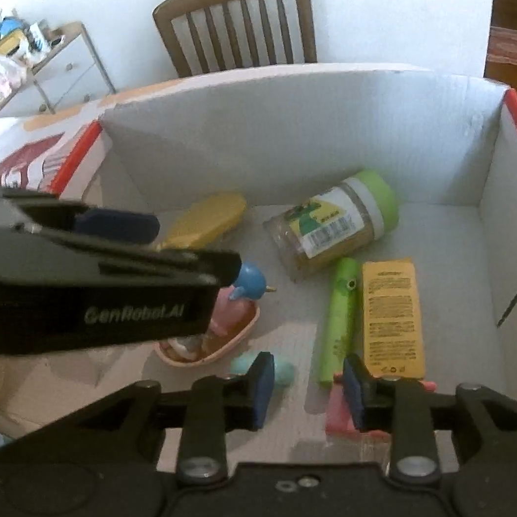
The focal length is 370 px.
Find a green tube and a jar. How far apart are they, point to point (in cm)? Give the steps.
Green tube: at (337, 341), depth ≈ 20.9 cm
Jar: at (356, 212), depth ≈ 22.0 cm
Difference across the image ≈ 7.7 cm
Depth difference = 22.0 - 20.9 = 1.1 cm
Straight-line distance = √(difference across the image² + depth difference²) = √(7.7² + 1.1²) = 7.8 cm
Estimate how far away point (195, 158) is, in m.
0.251
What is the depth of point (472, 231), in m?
0.250
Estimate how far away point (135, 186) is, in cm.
27.4
